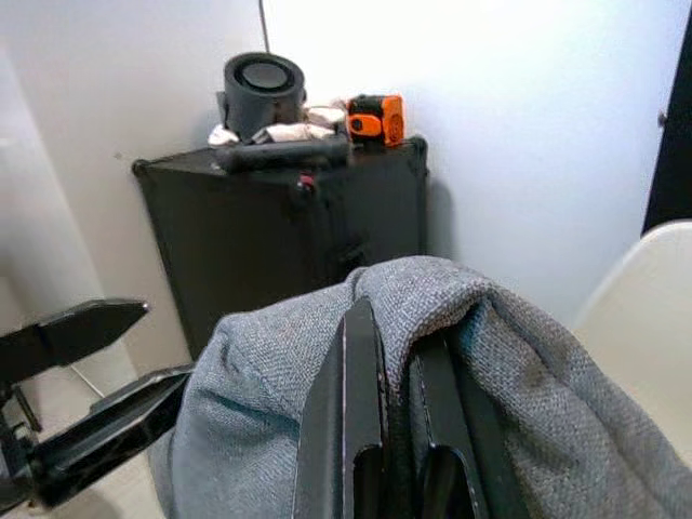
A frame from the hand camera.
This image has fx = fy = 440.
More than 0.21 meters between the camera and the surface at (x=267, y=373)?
no
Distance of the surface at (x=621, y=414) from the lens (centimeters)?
10.0 centimeters
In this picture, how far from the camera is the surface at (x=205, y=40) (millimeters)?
915 millimeters
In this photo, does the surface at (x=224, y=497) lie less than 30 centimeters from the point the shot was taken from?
yes
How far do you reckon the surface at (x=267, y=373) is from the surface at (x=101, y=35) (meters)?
0.917 meters
